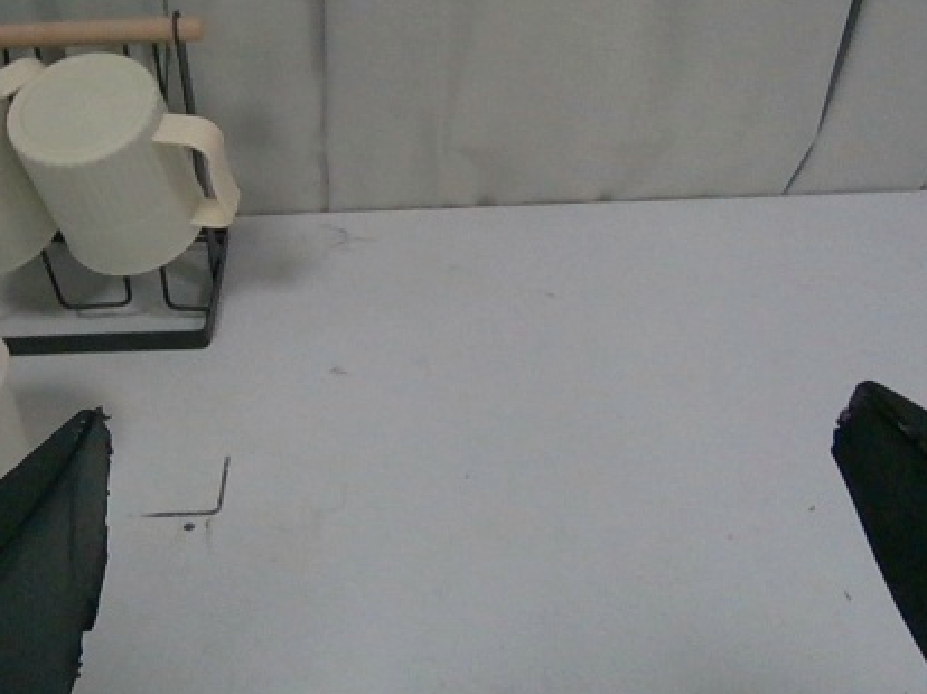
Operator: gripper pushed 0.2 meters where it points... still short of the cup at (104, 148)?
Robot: Yes.
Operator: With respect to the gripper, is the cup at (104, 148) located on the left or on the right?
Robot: left
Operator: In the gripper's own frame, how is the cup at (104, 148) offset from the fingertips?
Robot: 0.132 meters to the left; 0.112 meters down; 0.300 meters forward.
